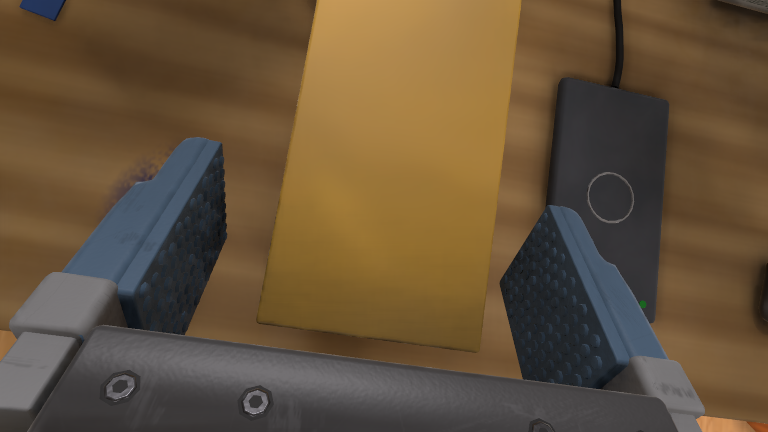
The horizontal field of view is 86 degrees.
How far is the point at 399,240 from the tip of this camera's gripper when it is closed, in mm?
20

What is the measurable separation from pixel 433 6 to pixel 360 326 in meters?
0.09

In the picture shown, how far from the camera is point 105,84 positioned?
0.30 metres

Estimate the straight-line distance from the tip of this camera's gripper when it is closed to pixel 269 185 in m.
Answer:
0.19

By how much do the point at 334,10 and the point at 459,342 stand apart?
0.10 meters

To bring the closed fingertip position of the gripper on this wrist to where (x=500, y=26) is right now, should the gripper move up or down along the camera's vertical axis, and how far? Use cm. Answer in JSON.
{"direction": "up", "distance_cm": 5.8}

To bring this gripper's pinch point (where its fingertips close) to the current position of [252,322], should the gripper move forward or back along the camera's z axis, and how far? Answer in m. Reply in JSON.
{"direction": "forward", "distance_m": 0.162}

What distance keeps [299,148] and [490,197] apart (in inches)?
2.15

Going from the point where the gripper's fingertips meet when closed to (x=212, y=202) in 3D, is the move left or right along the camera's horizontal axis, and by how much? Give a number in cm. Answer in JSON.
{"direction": "left", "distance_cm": 4.5}

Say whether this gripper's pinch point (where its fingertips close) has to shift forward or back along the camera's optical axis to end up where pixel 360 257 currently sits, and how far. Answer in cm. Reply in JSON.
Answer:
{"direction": "back", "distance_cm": 2.1}

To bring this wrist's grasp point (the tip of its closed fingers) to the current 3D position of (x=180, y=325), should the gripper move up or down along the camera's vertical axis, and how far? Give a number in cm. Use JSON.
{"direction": "down", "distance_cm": 2.6}

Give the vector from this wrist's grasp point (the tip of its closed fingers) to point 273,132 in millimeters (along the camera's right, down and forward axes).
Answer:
(-81, -64, 179)

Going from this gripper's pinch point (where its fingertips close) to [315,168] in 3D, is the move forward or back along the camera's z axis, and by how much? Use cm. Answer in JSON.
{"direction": "back", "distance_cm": 2.0}

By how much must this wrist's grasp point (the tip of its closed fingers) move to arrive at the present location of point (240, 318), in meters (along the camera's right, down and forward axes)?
(-0.100, 0.070, 0.161)

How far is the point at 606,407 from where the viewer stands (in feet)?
0.23

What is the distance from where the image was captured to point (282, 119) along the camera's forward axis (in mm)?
312

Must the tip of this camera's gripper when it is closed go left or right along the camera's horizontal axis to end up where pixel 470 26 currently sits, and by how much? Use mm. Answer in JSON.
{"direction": "right", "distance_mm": 27}

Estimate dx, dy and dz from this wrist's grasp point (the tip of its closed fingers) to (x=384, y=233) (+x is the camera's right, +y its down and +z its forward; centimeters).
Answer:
(0.1, 0.3, -1.9)

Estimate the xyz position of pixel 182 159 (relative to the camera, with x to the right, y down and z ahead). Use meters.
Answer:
(-0.050, -0.014, 0.102)

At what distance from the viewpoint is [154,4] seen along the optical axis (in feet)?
1.01
